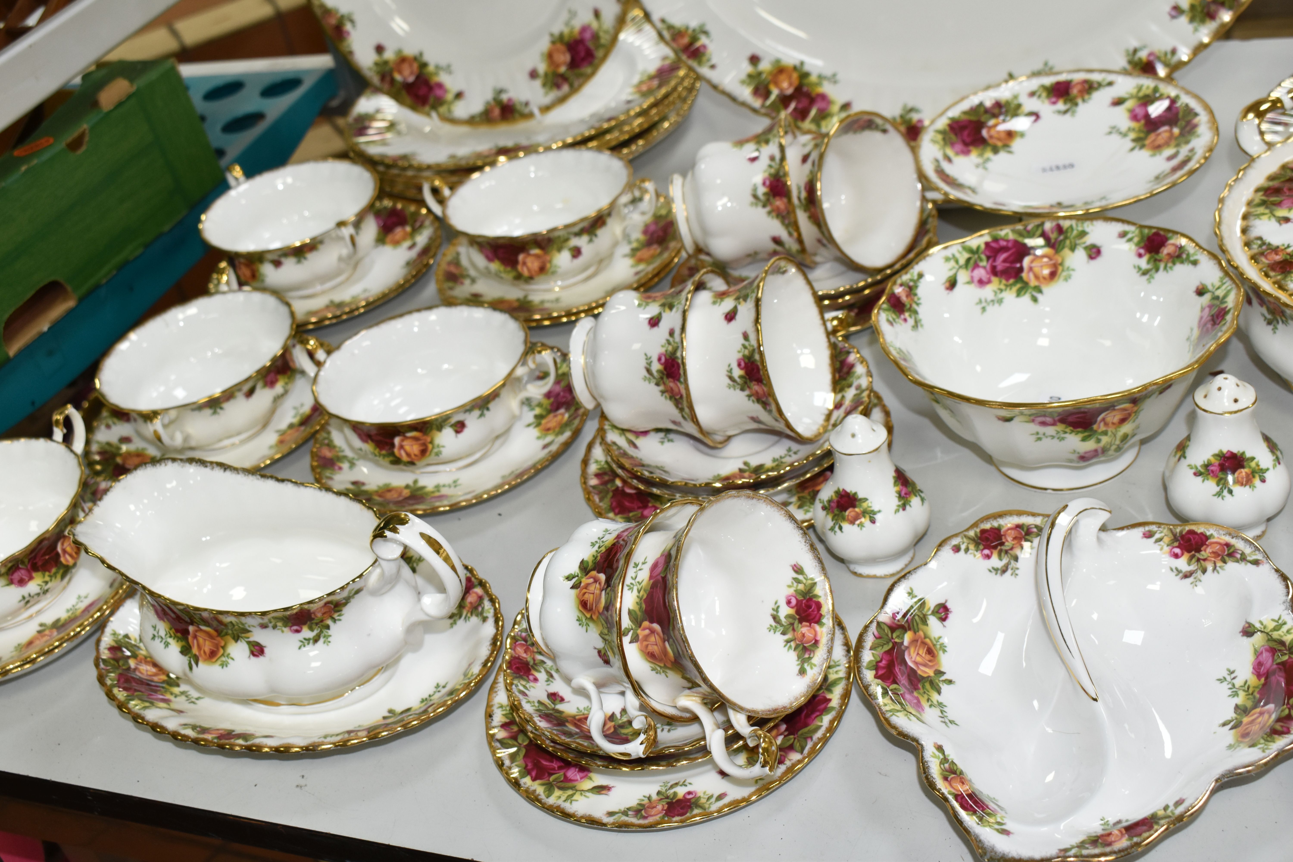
Relative to the camera, the open vegetable bowl at 1058,340 sits at a depth of 955 millimetres.
The distance from the camera to the salt shaker at 869,503 is 853 millimetres.
Seen from the camera, pixel 766,202 lies further off than pixel 918,595 by about 190 millimetres.
The distance between the lens and pixel 801,16 is 1113 millimetres.
Measured in 3D, the distance from the salt shaker at 869,503 to the open vegetable bowl at 1058,340 is 182 millimetres.
The distance between the camera and pixel 733,185 comes out to 1013 millimetres.
The direct distance between pixel 766,202 and pixel 733,185 works out to 24 millimetres.
